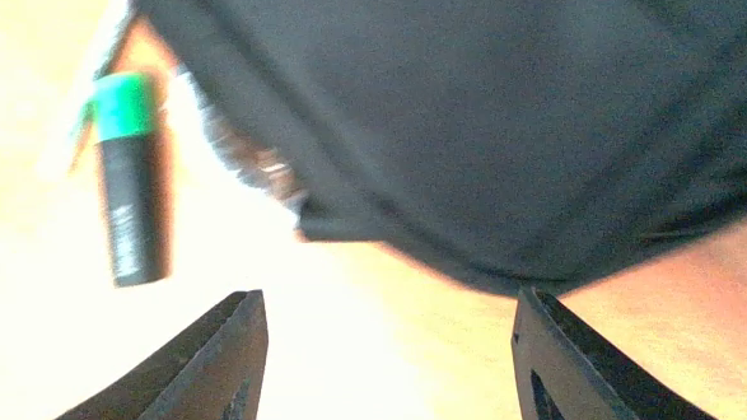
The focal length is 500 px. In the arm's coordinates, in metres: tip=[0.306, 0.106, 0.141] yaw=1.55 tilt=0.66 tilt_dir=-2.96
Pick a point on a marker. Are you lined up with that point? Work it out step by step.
Marker: at (124, 99)
Where the gripper would land if it went straight down: (435, 275)
Offset right in the image ≈ -0.155 m
Offset up in the image ≈ 0.082 m
Image right, in the arm's axes = (cos(yaw), sin(yaw)) = (cos(1.55), sin(1.55)) = (0.021, 1.000)
Image up, in the arm's axes = (-sin(yaw), cos(yaw)) = (-1.000, 0.021)
Move = offset right * image right + offset up * image up = -0.155 * (0.021, 1.000) + 0.082 * (-1.000, 0.021) = (-0.085, -0.153) m
Target = tip + move = (0.306, 0.106) + (-0.085, -0.153) = (0.221, -0.047) m
Distance to move = sqrt((-0.085)^2 + (-0.153)^2) = 0.175 m
Lined up (within 0.02 m)? 0.175 >= 0.02, so no
